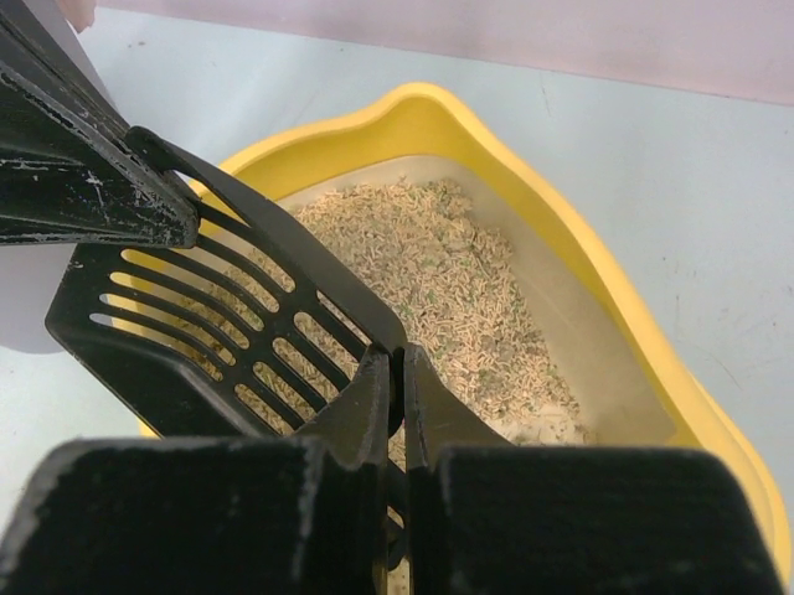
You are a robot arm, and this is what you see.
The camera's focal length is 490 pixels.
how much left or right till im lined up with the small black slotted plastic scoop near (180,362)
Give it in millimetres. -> Left: 83 millimetres
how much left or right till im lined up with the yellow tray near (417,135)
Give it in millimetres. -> Right: 12 millimetres
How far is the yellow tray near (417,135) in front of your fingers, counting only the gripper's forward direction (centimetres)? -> 22.6 centimetres
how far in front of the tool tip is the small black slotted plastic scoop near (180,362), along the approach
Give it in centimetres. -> 1.7 centimetres
